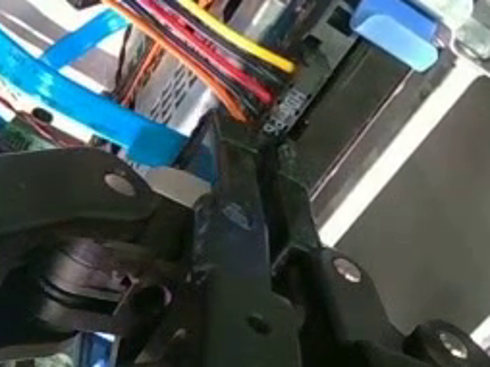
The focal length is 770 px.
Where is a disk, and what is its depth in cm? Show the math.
Position in the image: (398, 24)
Endpoints: (360, 0), (438, 49)
Size in the image = sqrt((438 - 360)^2 + (49 - 0)^2) = 92 px
Physical size: about 1.7 cm
Depth = focal length * physical size / size in the image = 770 * 1.7 / 92 = 14.2 cm
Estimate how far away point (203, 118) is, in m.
0.161
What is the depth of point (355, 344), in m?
0.106
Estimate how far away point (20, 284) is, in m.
0.111
